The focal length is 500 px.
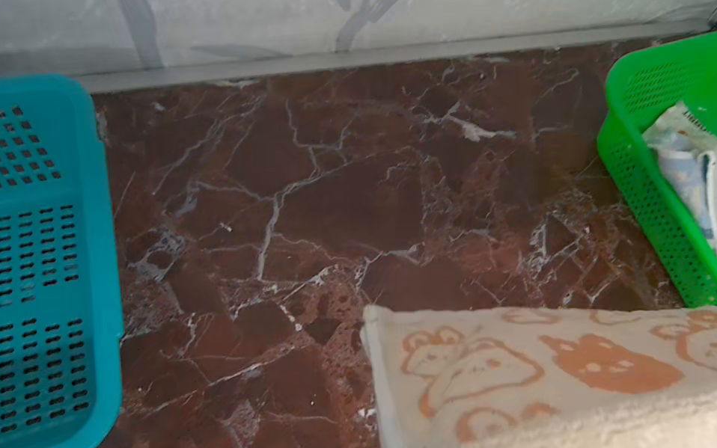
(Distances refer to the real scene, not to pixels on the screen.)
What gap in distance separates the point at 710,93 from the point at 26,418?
2.521 ft

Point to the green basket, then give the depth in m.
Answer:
[635,140], 0.464 m

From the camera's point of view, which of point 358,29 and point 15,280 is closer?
point 15,280

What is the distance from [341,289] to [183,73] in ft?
0.92

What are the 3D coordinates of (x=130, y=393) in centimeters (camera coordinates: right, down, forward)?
(-17.4, 12.4, 43.9)

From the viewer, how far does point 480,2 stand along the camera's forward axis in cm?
59.9

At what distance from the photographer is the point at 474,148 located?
558mm

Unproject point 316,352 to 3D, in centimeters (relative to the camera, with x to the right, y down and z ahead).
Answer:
(-3.2, 10.5, 46.0)

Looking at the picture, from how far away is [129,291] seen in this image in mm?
470

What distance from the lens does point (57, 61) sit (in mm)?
551

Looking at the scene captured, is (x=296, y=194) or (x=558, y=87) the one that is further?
(x=558, y=87)

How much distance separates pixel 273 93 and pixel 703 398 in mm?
519

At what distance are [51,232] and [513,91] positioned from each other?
491 millimetres

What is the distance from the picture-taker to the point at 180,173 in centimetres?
51.6

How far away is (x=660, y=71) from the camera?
53.3cm

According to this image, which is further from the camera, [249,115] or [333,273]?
[249,115]

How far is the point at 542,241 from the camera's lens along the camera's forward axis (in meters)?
0.52

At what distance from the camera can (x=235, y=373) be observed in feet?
1.47
